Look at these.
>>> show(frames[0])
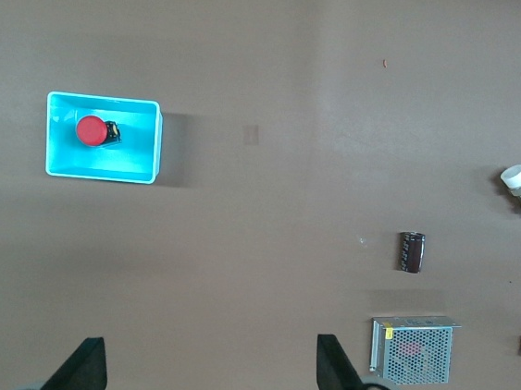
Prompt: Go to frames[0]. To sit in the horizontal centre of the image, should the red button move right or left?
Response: Right

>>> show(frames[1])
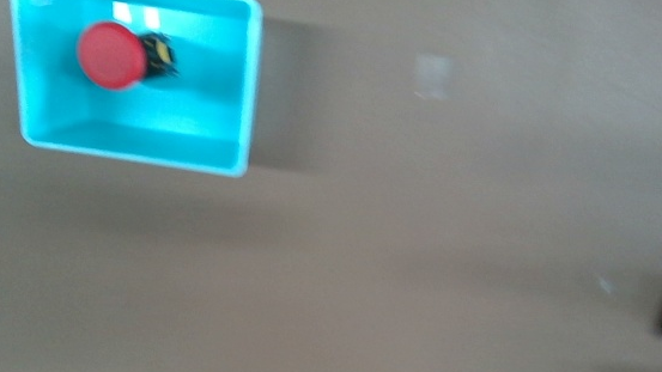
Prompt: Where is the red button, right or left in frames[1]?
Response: Left

